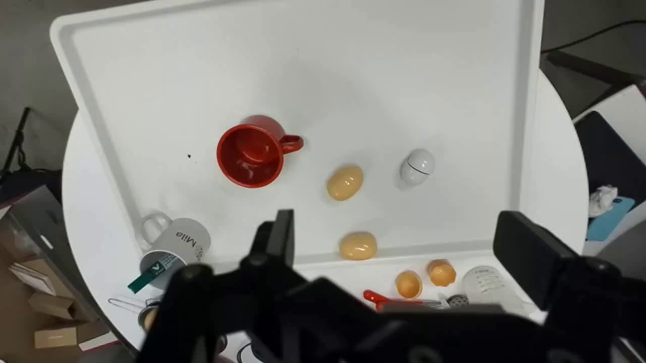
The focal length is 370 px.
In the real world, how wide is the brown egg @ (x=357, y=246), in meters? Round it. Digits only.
0.06
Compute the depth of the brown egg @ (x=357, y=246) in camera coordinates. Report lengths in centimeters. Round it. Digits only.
61
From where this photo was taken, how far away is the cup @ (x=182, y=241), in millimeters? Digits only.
600
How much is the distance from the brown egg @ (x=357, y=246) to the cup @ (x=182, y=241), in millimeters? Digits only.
285
